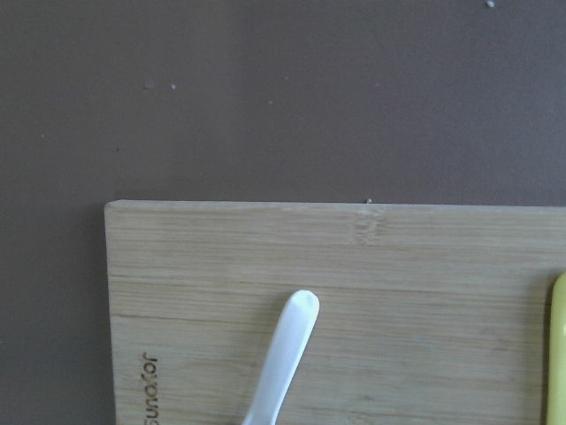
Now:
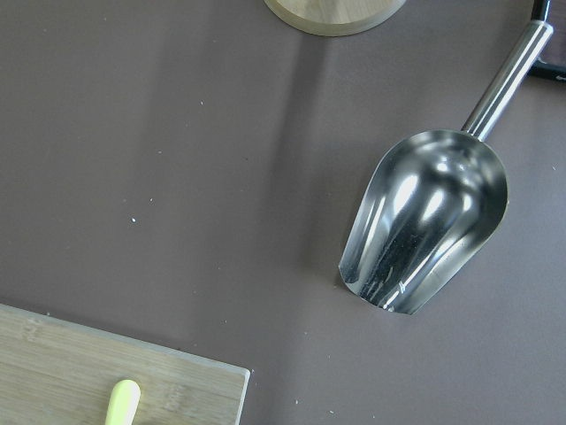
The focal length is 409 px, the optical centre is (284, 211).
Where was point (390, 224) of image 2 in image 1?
out of view
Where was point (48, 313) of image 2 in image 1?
[372, 201]
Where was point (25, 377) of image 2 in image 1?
[377, 302]
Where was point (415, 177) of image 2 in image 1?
out of view
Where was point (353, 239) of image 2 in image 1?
out of view
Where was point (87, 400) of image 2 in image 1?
[497, 316]
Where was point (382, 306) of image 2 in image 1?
out of view
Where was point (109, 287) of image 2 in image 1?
[469, 132]
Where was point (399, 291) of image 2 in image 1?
out of view
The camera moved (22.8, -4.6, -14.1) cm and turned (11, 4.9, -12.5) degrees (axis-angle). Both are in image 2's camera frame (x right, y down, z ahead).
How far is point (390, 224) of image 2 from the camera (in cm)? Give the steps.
Same point in image 1: out of view, so can't triangulate
Estimated depth ≈ 31.4 cm
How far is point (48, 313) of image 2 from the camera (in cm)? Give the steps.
Same point in image 1: (372, 201)
Lens distortion: small
With the camera's turn undone = (372, 201) rotated by (-11, -4.9, 12.5) degrees = (329, 295)
Shift in x = 329 - 48 = 281 px
Pixels from centre = 329 - 284 = 45 px
Depth = (focal length · move right - pixels from centre · move ahead) / shift = (409 · 22.8 - 45 · (-14.1)) / 281 = (9325.2 - (-634.5)) / 281 = 9959.7 / 281 = 35.4 cm
